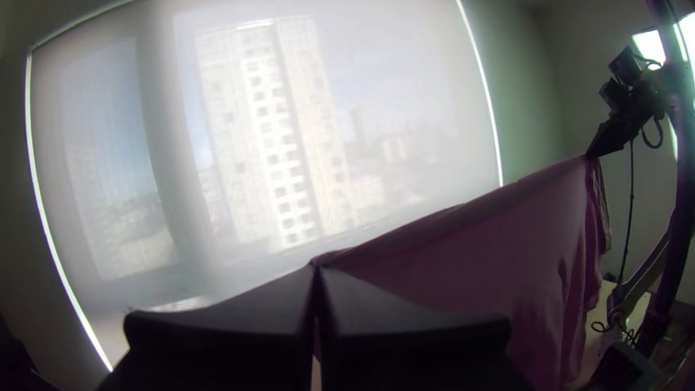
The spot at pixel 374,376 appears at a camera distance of 0.04 m.
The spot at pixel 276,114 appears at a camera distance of 0.84 m.
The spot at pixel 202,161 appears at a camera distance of 0.77 m.
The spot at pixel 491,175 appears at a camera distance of 1.18 m.
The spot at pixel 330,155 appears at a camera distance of 0.91 m.
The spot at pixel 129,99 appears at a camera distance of 0.66 m.
